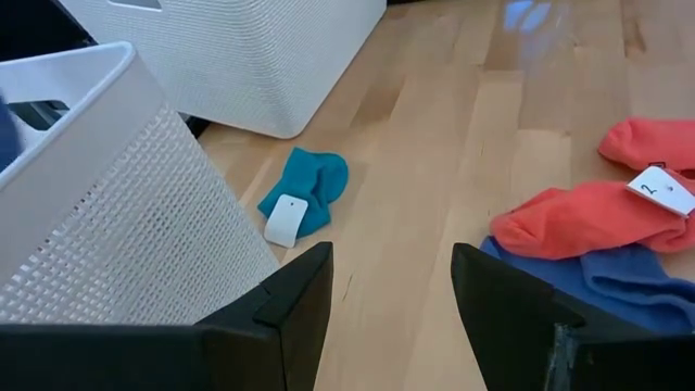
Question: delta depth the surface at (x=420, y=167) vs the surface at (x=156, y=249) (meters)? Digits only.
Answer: 0.175

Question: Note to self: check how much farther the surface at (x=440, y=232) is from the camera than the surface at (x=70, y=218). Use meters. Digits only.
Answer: 0.165

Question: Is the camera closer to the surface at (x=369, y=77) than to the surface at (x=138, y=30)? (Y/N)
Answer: N

